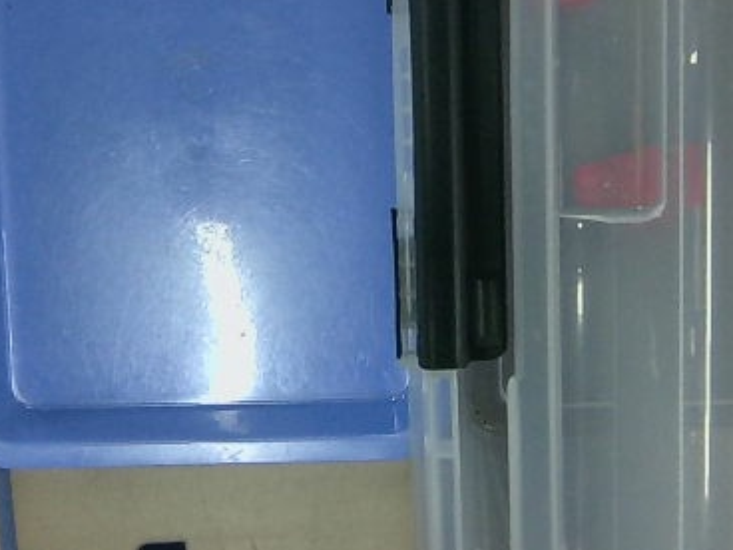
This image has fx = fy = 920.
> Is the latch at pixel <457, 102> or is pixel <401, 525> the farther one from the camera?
Pixel <401, 525>.
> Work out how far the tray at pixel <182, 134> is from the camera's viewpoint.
Around 48.2 cm.
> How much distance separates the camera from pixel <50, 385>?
Around 50.7 cm.
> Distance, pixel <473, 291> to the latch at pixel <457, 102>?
Around 6.5 cm.
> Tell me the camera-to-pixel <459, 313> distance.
Around 31.6 cm.
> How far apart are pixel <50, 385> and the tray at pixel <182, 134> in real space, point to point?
Around 15.3 cm.
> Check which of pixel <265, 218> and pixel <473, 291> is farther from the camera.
Pixel <265, 218>.
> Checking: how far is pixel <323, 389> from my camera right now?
Around 50.1 cm.
